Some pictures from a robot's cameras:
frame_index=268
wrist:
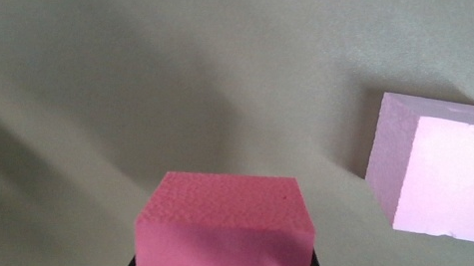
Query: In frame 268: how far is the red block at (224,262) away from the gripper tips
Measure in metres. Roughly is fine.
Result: 0.04 metres
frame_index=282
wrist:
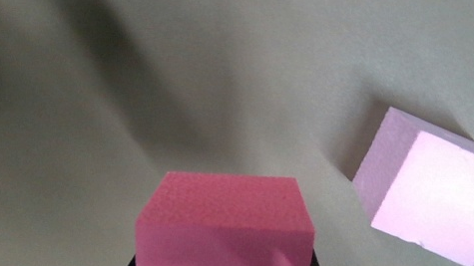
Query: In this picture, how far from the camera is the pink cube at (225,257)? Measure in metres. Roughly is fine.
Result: 0.12 metres
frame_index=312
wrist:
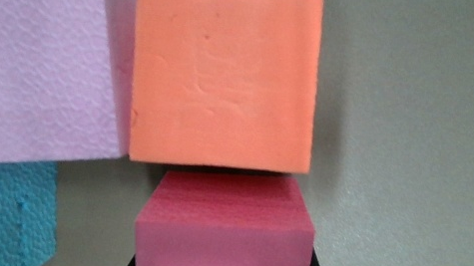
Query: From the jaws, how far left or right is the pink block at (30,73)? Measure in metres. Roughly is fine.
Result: Left by 0.06 metres
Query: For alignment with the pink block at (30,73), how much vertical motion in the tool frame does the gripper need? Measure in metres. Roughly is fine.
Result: Up by 0.08 metres
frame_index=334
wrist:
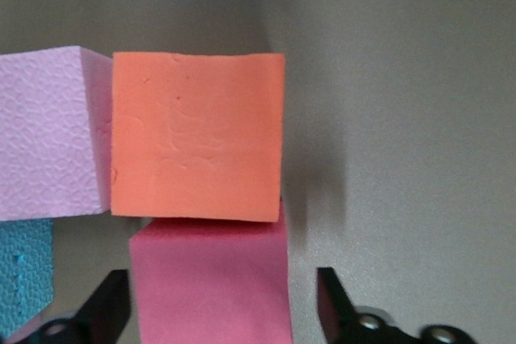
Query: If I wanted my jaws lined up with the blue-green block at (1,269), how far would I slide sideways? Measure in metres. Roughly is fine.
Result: Left by 0.10 metres
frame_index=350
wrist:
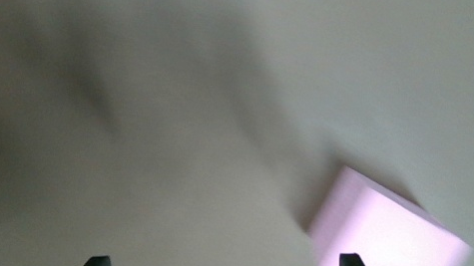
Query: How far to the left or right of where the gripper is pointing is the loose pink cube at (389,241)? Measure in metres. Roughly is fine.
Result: Right by 0.09 metres
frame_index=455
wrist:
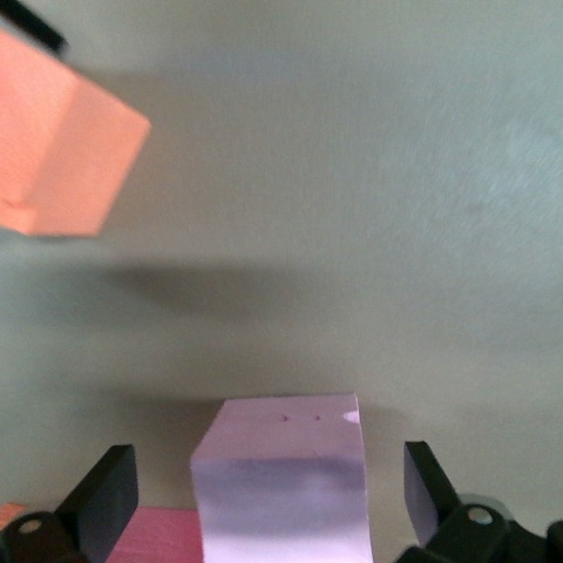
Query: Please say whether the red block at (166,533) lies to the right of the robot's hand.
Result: No
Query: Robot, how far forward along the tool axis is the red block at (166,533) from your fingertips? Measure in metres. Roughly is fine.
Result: 0.04 metres
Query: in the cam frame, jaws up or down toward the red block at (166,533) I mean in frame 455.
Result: Down
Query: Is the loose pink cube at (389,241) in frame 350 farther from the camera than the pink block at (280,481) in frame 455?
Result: Yes
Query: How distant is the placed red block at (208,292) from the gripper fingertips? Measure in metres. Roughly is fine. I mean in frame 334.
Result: 0.04 metres
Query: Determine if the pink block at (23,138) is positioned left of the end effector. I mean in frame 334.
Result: Yes
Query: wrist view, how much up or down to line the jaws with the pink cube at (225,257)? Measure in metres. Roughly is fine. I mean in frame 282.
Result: Up by 0.02 metres
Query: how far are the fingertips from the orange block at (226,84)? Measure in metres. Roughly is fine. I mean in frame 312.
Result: 0.08 metres
